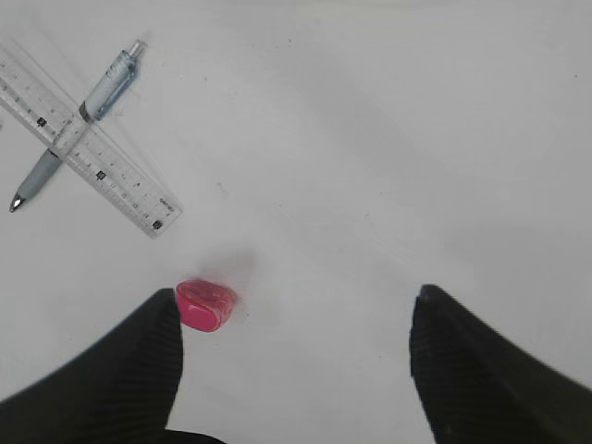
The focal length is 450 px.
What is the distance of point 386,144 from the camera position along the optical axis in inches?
11.91

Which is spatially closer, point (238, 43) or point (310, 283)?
point (238, 43)

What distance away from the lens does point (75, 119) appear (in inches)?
12.02

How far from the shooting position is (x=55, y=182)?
1.058ft

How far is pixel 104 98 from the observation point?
0.305 m

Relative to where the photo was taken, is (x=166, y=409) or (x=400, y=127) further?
(x=400, y=127)

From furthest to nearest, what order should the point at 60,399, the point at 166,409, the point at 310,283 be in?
the point at 310,283 → the point at 166,409 → the point at 60,399

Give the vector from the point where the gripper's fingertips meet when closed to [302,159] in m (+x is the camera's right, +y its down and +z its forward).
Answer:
(0.004, -0.056, 0.187)

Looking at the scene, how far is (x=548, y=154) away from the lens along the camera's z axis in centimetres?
29.6

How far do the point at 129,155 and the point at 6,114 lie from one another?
9.0 centimetres

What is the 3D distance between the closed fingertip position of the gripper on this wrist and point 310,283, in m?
0.204

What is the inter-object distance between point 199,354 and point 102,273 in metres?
0.093

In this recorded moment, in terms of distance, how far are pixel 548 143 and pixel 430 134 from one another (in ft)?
0.246

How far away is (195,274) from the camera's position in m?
0.328

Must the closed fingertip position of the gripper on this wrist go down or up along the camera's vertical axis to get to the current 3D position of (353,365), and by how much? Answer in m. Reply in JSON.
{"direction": "down", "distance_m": 0.092}

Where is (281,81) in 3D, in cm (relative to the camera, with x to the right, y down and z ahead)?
(-1.1, -8.1, 30.1)

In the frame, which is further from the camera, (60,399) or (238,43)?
(238,43)

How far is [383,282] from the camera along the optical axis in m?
0.319

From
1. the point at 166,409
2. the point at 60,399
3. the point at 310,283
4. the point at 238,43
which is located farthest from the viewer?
the point at 310,283

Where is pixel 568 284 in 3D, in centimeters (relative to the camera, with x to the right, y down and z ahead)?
(18.3, 5.4, 30.9)

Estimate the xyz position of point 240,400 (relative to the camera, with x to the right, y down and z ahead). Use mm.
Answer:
(-43, 147, 342)

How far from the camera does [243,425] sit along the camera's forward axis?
1.134 ft

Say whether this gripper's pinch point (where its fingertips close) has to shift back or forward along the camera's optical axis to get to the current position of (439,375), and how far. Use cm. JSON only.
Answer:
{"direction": "back", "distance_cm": 2.2}

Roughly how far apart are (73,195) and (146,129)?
0.072m

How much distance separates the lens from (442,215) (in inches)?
12.12

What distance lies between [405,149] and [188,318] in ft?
0.594

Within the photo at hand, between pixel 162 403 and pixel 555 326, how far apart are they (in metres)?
0.299
